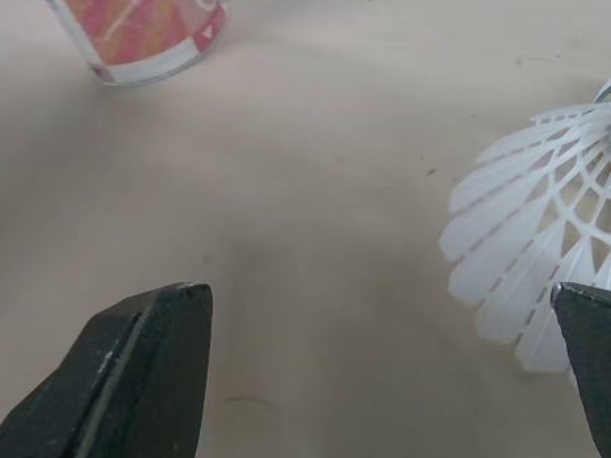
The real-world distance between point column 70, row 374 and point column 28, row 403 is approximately 0.5 cm.
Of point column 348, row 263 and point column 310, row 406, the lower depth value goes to point column 310, row 406.
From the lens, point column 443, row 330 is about 11.6 cm away.
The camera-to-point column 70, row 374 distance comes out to 6.4 cm.
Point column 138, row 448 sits 6.3 cm from the camera.
